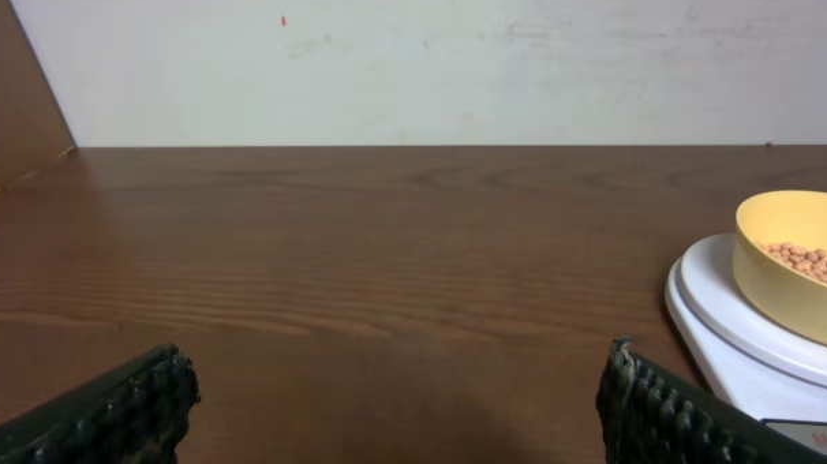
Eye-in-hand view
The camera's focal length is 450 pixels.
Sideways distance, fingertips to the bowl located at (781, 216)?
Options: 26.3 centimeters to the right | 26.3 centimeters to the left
26.3 centimeters to the right
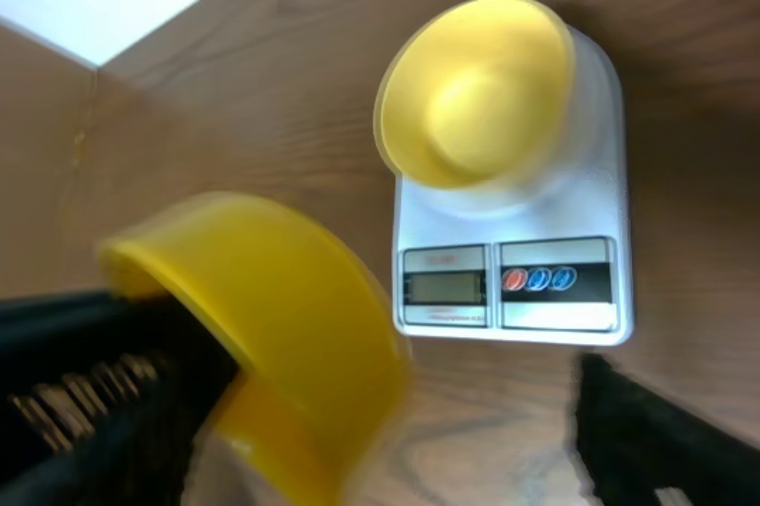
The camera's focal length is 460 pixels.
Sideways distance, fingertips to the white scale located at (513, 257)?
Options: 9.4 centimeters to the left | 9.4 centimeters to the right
9.4 centimeters to the right
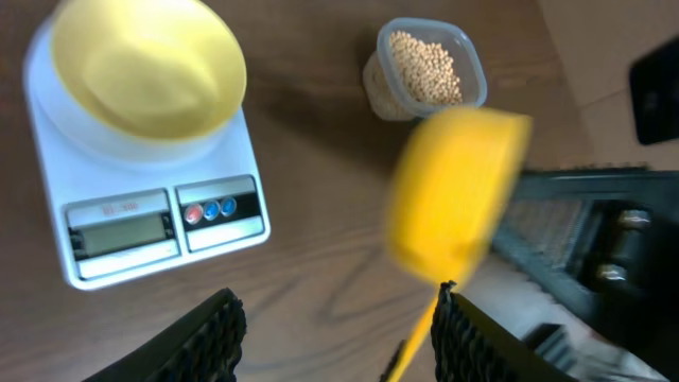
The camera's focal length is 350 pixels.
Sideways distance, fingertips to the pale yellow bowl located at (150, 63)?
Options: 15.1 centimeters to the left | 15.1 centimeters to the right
15.1 centimeters to the left
